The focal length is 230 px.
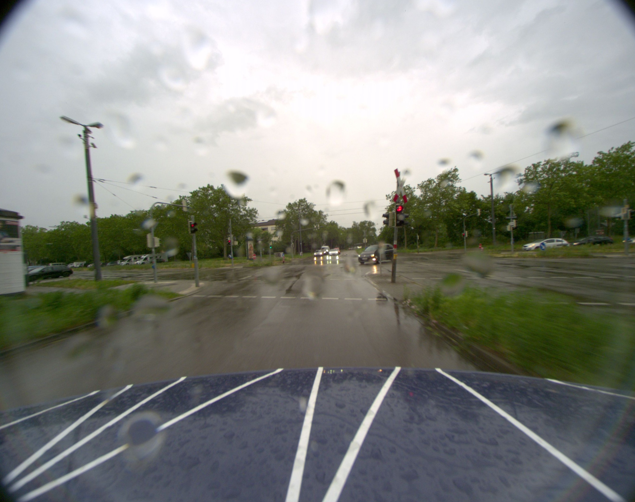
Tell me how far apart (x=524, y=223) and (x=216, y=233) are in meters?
59.0

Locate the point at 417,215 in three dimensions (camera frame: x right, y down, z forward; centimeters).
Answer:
(1837, -660, 4196)

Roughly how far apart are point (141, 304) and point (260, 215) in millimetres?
44033

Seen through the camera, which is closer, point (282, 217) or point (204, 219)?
point (204, 219)

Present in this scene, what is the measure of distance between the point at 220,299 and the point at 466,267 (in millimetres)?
13506

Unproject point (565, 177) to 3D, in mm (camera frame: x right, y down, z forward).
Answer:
(33422, -9864, 30409)

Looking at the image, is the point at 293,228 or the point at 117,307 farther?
the point at 293,228

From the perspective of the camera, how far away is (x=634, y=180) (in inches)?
1246

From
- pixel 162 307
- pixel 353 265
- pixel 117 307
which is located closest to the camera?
pixel 117 307

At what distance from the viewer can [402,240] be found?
64749mm

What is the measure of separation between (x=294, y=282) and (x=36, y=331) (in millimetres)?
8255

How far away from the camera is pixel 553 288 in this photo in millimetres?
7222

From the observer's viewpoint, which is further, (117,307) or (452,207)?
(452,207)

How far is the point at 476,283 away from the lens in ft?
29.3

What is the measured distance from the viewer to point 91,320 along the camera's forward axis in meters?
5.27

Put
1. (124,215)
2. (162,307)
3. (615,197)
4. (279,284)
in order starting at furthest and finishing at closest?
(124,215) > (615,197) > (279,284) > (162,307)

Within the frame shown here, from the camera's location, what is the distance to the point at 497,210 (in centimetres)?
4202

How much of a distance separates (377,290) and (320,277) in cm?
486

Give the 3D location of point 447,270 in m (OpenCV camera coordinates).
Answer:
(7.24, 1.08, 12.56)

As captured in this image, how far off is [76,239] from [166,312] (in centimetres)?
10295

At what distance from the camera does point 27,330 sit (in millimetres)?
4288

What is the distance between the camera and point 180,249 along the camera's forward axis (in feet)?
228

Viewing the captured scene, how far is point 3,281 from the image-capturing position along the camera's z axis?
10663 millimetres
